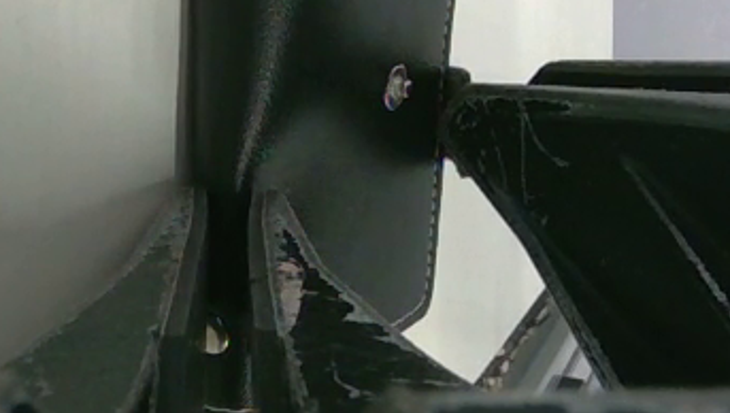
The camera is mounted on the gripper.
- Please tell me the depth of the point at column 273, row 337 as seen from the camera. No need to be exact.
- Looks like 9cm.
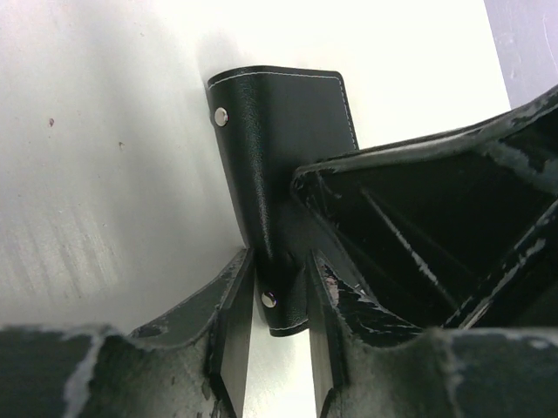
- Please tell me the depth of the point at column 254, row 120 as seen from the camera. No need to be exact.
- Looks like 14cm.
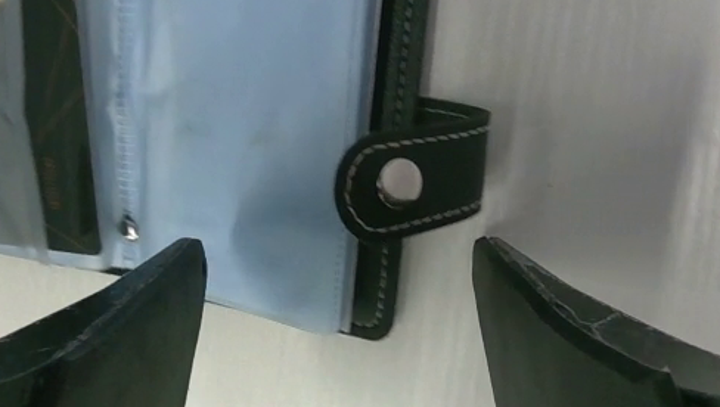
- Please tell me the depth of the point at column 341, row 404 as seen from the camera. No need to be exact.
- Looks like 18cm.
